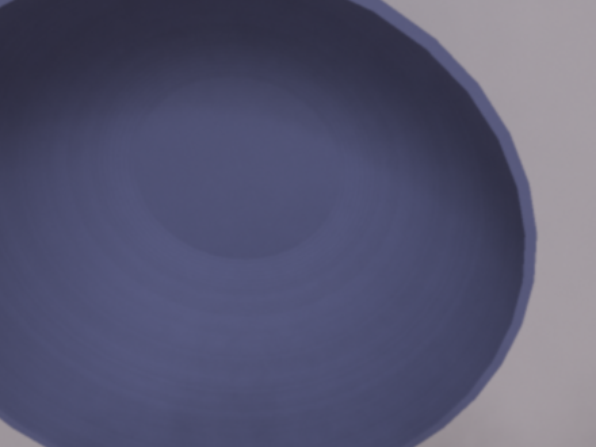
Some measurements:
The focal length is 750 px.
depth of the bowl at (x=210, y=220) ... 261 millimetres
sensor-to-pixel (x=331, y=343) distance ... 263 millimetres
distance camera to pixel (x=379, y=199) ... 249 millimetres
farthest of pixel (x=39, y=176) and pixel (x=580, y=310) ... pixel (x=580, y=310)
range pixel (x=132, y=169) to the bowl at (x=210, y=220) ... 31 millimetres
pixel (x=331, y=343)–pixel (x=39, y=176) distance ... 111 millimetres
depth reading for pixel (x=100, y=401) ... 252 millimetres
